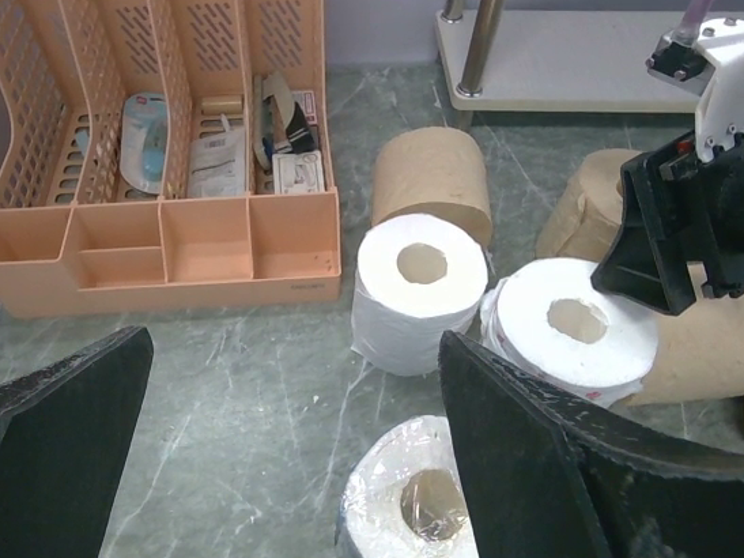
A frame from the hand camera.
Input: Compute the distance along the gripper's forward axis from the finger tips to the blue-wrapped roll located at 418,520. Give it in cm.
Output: 1.1 cm
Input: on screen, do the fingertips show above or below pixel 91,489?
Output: above
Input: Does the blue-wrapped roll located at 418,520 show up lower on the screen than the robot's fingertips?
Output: yes
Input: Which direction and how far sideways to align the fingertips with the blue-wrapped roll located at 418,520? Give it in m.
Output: right: 0.060 m
